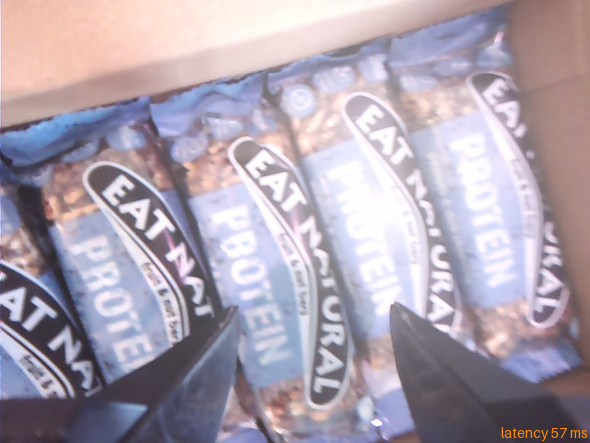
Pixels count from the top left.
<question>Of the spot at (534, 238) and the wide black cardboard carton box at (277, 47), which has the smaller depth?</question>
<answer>The wide black cardboard carton box at (277, 47).</answer>
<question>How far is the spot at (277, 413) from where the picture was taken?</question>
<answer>Estimated at 14 cm.</answer>
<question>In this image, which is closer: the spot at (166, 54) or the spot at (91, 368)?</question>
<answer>The nearer one is the spot at (166, 54).</answer>
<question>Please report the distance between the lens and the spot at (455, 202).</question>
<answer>It's 14 cm away.</answer>
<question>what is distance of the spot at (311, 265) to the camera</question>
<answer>Maybe 14 cm.</answer>
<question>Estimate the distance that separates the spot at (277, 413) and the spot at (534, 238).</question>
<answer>Close to 11 cm.</answer>
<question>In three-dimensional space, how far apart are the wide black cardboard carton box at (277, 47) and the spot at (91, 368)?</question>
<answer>Best guess: 11 cm.</answer>
